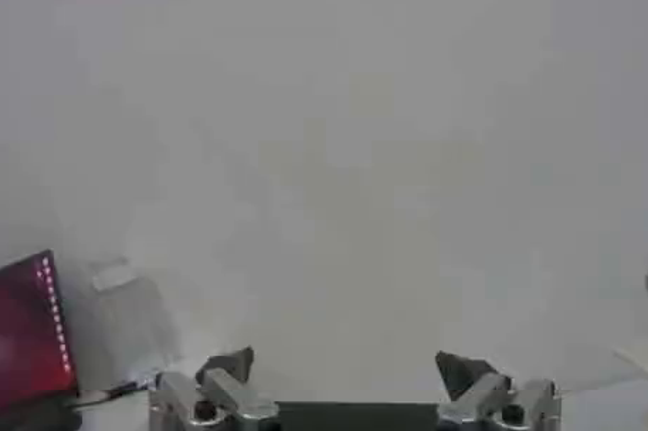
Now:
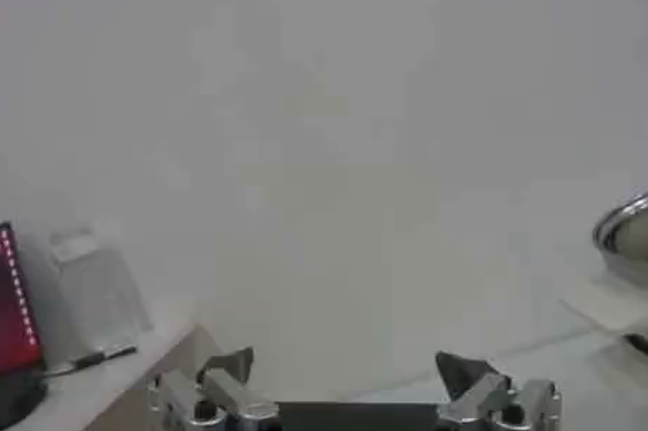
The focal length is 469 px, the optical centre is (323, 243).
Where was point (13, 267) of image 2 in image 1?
[52, 294]
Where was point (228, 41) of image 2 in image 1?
[270, 81]
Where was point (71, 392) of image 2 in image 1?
[105, 421]
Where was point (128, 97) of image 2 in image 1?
[170, 132]
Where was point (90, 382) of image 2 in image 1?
[124, 412]
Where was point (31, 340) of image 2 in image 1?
[66, 367]
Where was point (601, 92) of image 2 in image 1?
[644, 134]
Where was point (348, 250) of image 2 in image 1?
[382, 286]
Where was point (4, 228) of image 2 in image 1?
[46, 256]
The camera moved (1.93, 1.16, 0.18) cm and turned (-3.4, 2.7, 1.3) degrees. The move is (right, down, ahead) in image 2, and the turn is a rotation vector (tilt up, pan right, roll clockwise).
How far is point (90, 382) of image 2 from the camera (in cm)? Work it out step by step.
Match in image 1: (124, 412)
Lens distortion: small
Without the rotation = (124, 412) rotated by (3.4, -2.7, -1.3) degrees = (105, 389)
Parallax in x = 105 - 90 = 15 px
Pixels from centre = 105 - 323 = -218 px
Depth = (focal length * move right - pixels from centre * move ahead) / parallax = (469 * 1.93 - (-218) * 0.18) / 15 = (905.17 - (-39.24)) / 15 = 944.41 / 15 = 63.0 cm
